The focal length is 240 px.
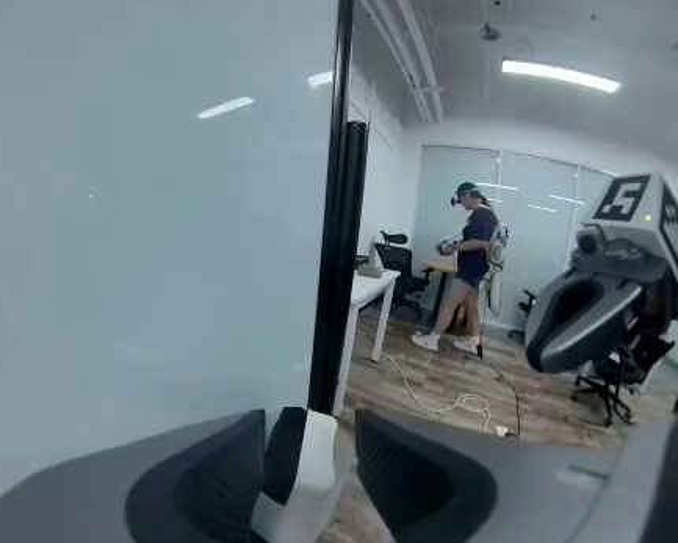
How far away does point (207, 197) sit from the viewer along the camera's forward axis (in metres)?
0.086

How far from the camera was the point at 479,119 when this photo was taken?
286.6 cm

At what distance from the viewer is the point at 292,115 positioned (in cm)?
12.1

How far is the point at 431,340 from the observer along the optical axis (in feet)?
7.910

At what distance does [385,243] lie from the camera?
3012mm

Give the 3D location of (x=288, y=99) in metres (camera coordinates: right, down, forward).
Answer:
(-0.025, -0.097, 0.116)

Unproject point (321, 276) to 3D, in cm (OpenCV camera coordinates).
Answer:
(-1.4, 0.4, 19.2)

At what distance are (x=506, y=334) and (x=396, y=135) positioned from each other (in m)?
3.017

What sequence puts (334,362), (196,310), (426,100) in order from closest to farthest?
(196,310)
(334,362)
(426,100)

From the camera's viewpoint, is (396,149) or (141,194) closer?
(141,194)

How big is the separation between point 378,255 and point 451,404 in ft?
6.454

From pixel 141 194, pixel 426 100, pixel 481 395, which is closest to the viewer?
pixel 141 194

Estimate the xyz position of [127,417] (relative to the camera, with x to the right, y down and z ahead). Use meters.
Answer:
(-0.082, 0.057, 0.060)

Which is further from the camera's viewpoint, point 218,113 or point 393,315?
point 393,315

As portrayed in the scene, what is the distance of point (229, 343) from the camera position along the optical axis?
0.109 meters

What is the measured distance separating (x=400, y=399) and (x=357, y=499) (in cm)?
80.2

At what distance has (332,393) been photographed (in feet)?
0.752

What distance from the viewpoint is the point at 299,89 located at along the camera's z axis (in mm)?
122

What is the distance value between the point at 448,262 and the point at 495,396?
1936 mm

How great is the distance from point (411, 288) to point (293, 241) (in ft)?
9.791

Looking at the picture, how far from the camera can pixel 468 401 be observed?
1517mm

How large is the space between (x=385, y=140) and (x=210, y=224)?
3.149 m

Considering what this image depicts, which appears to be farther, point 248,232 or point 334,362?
point 334,362
